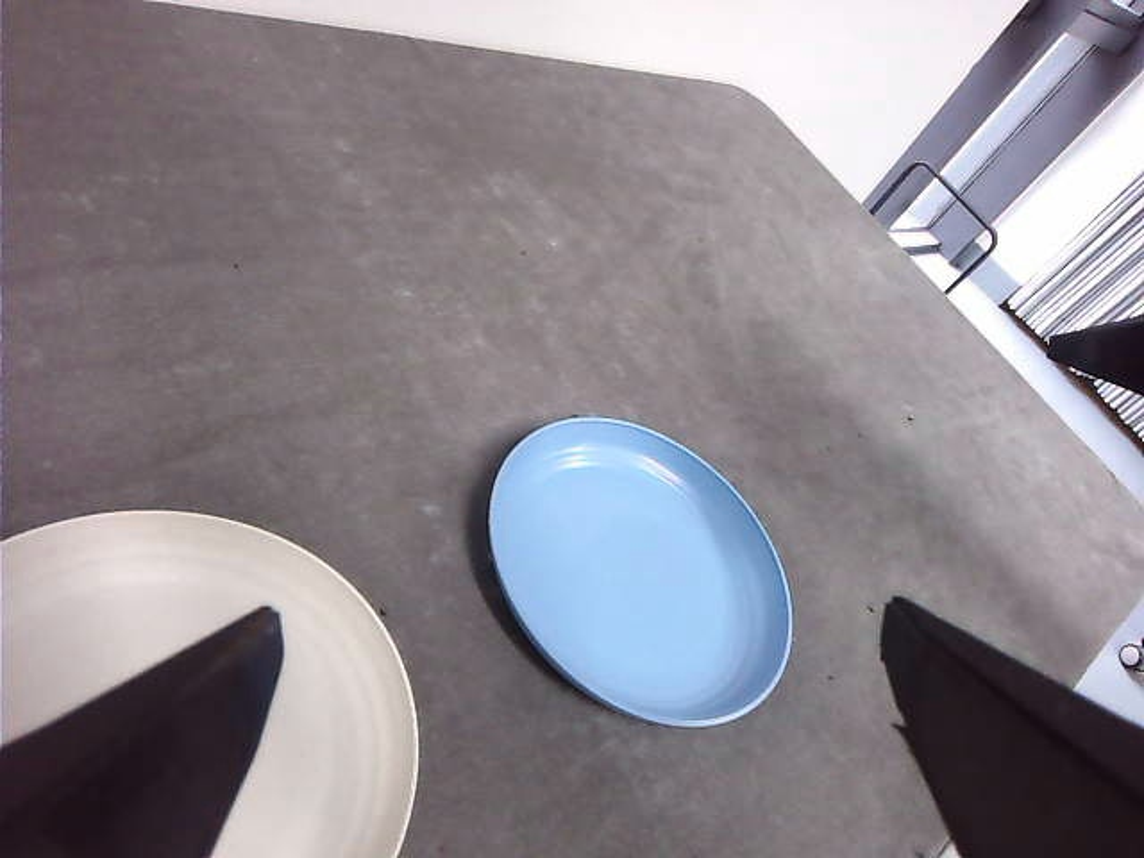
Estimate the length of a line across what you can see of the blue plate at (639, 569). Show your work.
Physical size: about 19.7 cm
Edges: (514, 448), (764, 698)
Size in the image = sqrt((764 - 514)^2 + (698 - 448)^2) = 354 px
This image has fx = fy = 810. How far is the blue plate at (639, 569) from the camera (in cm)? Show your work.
Distance = focal length * physical size / size in the image = 810 * 19.7 / 354 = 45.1 cm
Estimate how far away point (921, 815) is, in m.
0.48
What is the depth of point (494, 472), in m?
0.49
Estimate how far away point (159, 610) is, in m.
0.35
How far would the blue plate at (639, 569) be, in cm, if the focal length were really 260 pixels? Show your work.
Distance = focal length * physical size / size in the image = 260 * 19.7 / 354 = 14.5 cm
